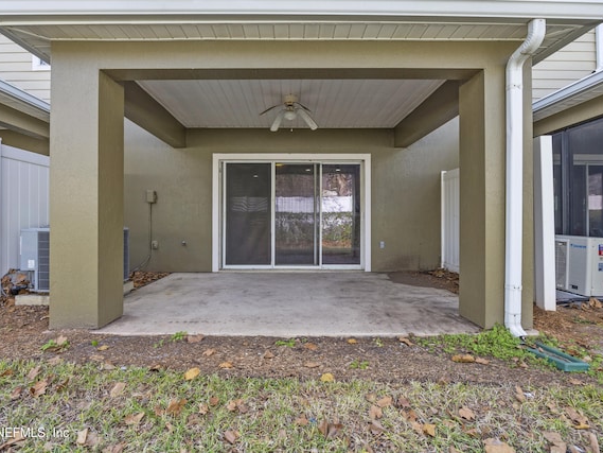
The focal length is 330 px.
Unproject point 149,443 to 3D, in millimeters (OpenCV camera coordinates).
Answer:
(-731, 1046, 1554)

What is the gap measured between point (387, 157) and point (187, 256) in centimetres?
431

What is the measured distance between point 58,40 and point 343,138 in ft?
15.0

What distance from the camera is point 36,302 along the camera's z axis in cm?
360

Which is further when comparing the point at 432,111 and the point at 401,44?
the point at 432,111

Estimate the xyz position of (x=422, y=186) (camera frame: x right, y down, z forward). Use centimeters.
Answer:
(236, -79, 649)

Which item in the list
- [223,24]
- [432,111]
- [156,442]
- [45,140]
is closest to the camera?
[156,442]

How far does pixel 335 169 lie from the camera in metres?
6.43

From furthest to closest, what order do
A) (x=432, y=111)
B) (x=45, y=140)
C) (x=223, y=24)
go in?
(x=45, y=140), (x=432, y=111), (x=223, y=24)

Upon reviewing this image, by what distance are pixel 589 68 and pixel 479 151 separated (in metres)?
4.71

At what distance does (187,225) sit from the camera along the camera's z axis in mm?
6236

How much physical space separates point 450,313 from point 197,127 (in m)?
5.23

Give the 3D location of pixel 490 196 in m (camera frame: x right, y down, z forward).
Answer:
(1.68, -0.27, 2.98)

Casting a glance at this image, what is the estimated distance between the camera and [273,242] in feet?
20.8

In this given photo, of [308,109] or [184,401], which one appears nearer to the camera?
[184,401]

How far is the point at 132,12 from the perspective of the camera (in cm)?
247

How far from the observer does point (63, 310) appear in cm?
289

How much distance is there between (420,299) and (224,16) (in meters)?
3.68

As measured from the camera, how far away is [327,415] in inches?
69.3

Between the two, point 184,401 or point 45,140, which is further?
point 45,140

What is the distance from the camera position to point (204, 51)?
288 cm

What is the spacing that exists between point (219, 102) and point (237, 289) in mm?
2737

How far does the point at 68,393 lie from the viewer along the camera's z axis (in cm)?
192
